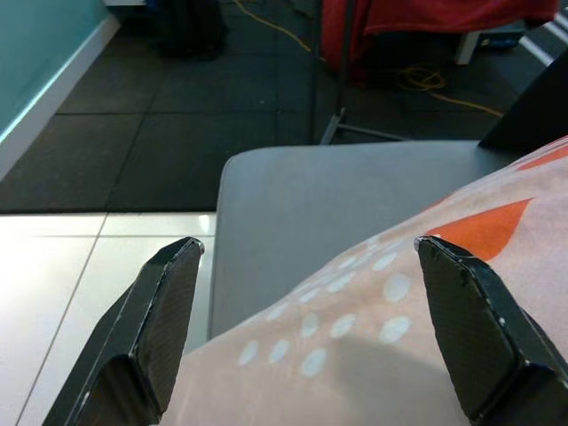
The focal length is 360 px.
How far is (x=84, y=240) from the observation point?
922 mm

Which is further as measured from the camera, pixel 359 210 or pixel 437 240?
pixel 359 210

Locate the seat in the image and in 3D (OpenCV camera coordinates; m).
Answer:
(293, 204), at (0.011, -0.011, 0.531)

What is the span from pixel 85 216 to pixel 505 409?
106.1 centimetres

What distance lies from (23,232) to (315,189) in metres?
0.831

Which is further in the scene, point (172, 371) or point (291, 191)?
point (291, 191)

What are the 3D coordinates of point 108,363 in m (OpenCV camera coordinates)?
(-0.031, 0.027, 0.064)

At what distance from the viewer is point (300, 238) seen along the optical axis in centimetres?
48.7

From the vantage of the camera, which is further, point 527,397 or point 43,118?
point 43,118

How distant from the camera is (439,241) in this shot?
0.331 ft

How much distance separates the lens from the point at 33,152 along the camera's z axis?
3.670 ft

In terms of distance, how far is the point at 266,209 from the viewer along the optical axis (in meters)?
0.529

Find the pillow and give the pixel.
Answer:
(390,338)

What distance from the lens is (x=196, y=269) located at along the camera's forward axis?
108mm

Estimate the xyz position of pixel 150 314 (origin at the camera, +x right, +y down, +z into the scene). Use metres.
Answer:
(-0.027, 0.021, 0.073)

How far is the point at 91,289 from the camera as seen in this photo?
846 mm

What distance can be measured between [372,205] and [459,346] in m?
0.442

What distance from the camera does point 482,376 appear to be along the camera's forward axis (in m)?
0.076
